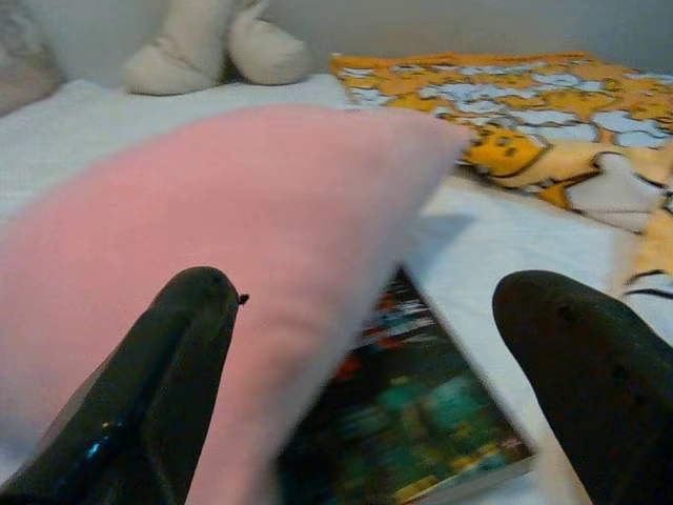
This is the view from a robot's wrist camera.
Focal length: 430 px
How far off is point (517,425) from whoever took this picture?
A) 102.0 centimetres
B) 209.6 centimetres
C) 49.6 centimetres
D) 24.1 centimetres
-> D
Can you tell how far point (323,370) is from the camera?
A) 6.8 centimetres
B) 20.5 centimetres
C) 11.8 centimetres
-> B
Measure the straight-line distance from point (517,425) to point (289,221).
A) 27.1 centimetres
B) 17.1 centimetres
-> B
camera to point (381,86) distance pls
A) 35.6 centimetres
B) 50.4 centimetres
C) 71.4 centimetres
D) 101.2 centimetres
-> D
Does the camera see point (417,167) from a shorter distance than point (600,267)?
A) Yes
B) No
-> A
